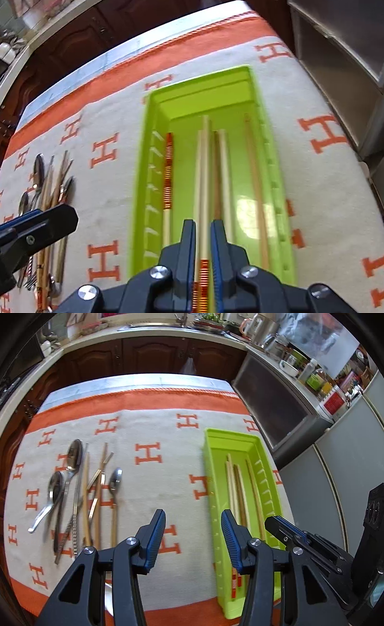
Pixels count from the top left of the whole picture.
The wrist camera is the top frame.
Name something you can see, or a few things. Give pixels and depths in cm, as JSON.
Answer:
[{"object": "lime-green tray", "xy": [140, 170], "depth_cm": 20.1}]

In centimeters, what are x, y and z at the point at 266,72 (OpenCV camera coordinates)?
(9.3, -10.7, 26.9)

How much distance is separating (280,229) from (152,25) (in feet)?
3.035

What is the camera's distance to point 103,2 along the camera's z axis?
27.61 inches

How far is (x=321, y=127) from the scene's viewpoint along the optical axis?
0.673ft

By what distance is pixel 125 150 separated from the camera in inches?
11.33

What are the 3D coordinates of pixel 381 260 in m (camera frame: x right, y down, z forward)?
(0.150, 0.081, 0.125)

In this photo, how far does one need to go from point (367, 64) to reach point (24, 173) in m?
0.854

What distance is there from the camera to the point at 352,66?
557 mm

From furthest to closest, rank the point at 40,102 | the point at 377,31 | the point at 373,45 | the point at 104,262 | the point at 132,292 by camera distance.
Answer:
1. the point at 40,102
2. the point at 373,45
3. the point at 377,31
4. the point at 104,262
5. the point at 132,292

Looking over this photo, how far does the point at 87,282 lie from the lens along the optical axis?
0.692 ft

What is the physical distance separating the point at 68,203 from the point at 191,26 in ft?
1.248

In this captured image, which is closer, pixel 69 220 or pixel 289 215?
pixel 69 220

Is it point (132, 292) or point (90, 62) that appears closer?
point (132, 292)

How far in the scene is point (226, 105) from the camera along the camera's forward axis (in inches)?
10.18

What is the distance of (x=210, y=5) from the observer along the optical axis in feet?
2.514

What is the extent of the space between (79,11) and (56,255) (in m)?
0.867

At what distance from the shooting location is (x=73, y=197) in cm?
28.3
